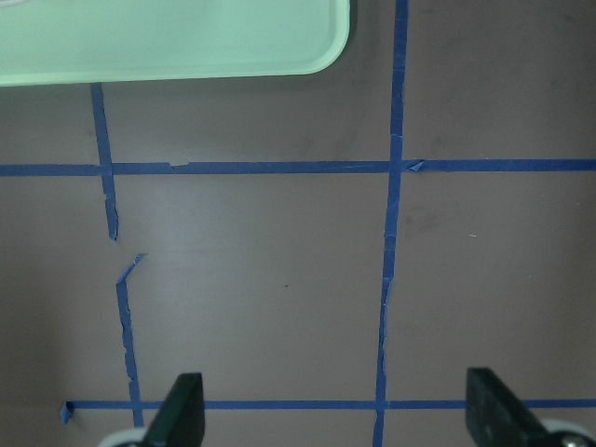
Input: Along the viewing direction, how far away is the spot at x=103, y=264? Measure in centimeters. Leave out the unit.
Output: 39.4
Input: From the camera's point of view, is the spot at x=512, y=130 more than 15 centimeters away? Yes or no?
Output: yes
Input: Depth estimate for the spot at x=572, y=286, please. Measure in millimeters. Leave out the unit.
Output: 398
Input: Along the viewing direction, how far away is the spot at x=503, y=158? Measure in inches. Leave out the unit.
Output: 14.3
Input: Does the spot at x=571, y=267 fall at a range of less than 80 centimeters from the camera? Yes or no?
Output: yes
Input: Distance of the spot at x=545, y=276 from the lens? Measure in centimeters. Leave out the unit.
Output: 39.5
